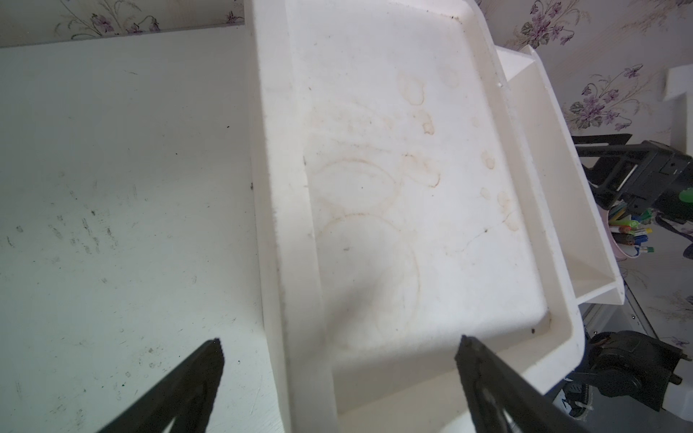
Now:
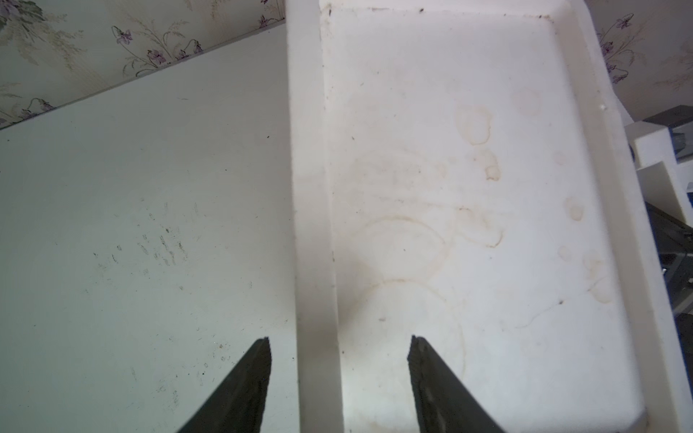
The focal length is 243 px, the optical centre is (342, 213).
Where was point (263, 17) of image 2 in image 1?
[232, 14]
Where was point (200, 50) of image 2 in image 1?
[158, 29]
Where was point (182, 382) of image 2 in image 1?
[92, 398]
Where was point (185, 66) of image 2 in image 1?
[137, 41]
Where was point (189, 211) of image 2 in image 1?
[125, 194]
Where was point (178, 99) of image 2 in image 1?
[125, 72]
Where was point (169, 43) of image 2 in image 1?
[121, 13]
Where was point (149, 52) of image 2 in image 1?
[94, 16]
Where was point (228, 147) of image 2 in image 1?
[181, 130]
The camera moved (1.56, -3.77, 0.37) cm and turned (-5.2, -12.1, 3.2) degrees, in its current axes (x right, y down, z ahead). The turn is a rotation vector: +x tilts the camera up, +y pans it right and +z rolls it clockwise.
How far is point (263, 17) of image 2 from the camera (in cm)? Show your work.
In image 1: (232, 14)
Lens distortion: small, but non-square pixels can throw off triangulation
Depth by eye ≈ 42.3 cm
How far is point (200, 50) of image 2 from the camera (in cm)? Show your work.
In image 1: (158, 29)
Lens distortion: small, but non-square pixels can throw off triangulation
Depth by eye ≈ 41.3 cm
